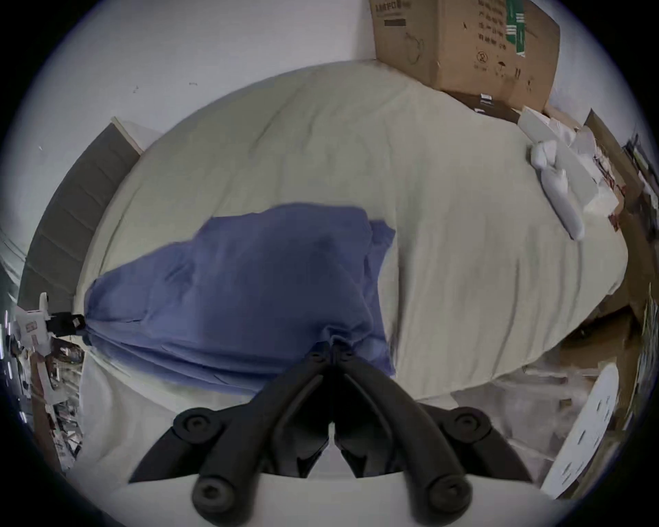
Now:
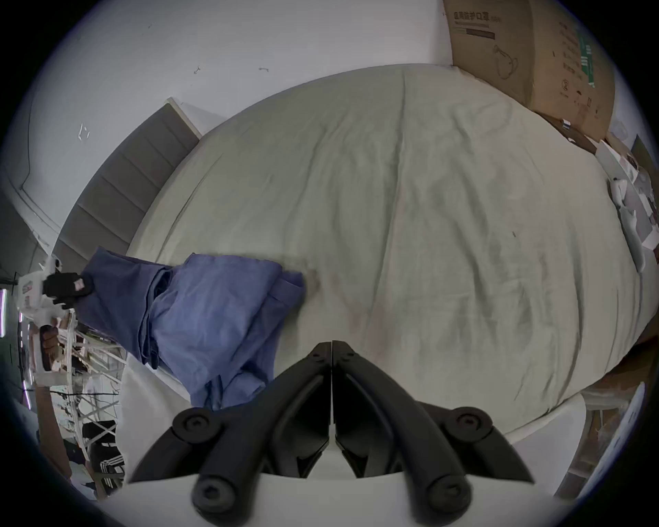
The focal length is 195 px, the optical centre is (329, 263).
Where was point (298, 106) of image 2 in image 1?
[209, 122]
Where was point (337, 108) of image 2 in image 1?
[231, 123]
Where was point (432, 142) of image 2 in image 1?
[278, 145]
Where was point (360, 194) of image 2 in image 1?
[205, 206]
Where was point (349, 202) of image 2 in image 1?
[197, 214]
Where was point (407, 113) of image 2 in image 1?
[278, 119]
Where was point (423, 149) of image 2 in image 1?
[265, 154]
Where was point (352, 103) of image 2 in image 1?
[244, 116]
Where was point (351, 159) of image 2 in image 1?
[212, 175]
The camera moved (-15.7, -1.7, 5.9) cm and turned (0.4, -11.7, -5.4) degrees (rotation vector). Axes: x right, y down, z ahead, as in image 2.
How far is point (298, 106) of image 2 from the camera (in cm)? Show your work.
Match in image 1: (209, 122)
Lens distortion: too large to triangulate
Estimated depth ≈ 45.9 cm
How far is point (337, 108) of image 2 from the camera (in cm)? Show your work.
Match in image 1: (231, 123)
Lens distortion: too large to triangulate
Estimated depth ≈ 36.3 cm
